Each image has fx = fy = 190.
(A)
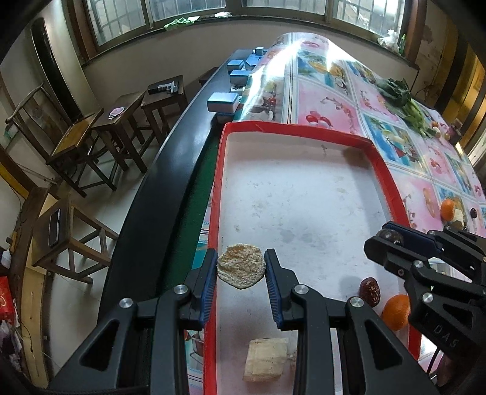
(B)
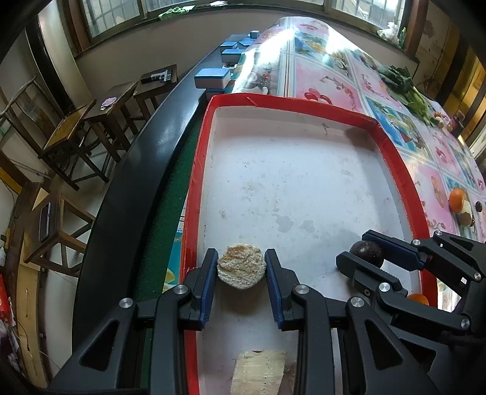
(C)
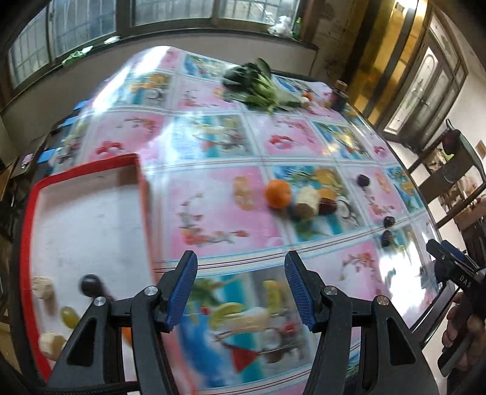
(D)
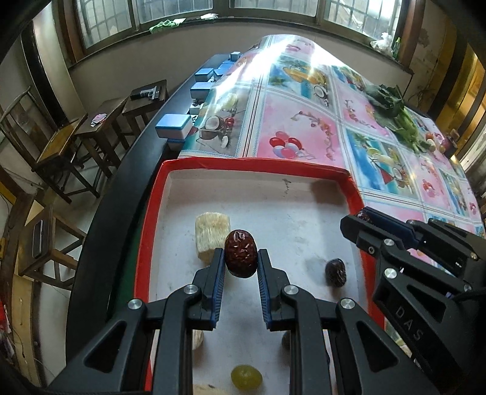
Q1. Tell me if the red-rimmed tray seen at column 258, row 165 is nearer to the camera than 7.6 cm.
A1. nope

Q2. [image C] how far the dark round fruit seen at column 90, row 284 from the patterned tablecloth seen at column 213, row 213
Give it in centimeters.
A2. Around 16.5 cm.

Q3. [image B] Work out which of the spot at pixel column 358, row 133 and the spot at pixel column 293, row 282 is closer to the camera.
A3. Pretty sure it's the spot at pixel column 293, row 282.

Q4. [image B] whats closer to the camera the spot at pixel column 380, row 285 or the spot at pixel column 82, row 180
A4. Should be the spot at pixel column 380, row 285.

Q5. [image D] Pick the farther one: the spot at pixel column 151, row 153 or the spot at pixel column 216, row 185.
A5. The spot at pixel column 151, row 153.

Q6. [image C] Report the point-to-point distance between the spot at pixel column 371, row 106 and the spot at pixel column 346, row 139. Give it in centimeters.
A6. It comes to 130.1 cm.

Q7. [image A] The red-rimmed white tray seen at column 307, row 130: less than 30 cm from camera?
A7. yep

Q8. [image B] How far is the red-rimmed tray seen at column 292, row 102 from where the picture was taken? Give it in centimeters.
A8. I'd say 16.9 cm.

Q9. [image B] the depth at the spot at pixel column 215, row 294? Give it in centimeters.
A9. 11.7 cm or so.

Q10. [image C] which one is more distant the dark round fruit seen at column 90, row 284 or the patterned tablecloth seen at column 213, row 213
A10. The patterned tablecloth, it's more distant.

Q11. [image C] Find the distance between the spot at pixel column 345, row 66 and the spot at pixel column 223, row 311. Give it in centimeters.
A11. 171.1 cm or so.

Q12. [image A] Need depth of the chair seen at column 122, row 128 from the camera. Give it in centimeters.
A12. Maybe 86.4 cm.

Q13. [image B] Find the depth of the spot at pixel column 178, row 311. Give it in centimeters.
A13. It's about 6.8 cm away.

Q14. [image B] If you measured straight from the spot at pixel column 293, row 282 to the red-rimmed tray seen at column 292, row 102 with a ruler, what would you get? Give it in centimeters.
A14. I'd say 17.0 cm.

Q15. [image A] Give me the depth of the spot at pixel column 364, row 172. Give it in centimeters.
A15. Around 20.8 cm.

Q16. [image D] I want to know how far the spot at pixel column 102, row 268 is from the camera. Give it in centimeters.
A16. The camera is 15.0 cm from the spot at pixel column 102, row 268.

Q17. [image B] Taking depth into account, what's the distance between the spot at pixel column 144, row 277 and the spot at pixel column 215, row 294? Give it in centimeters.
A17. Around 6.0 cm, point to point.

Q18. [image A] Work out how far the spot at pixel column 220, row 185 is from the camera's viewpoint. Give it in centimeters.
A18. Its depth is about 17.7 cm.

